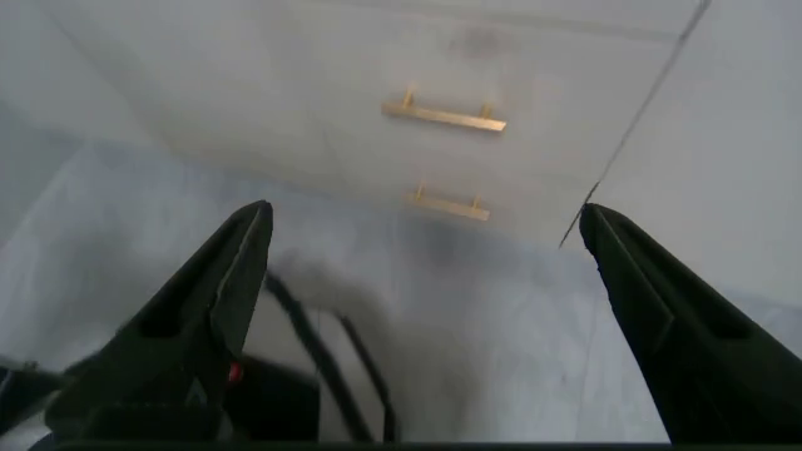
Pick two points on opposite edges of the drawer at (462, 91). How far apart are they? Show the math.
Actual size ~ 35.5 cm
Edges: (313, 73), (635, 114)
Apparent size = sqrt((635 - 313)**2 + (114 - 73)**2) = 325 px
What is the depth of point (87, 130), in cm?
93.8
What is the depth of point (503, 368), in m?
0.73
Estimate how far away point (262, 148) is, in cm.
72.7
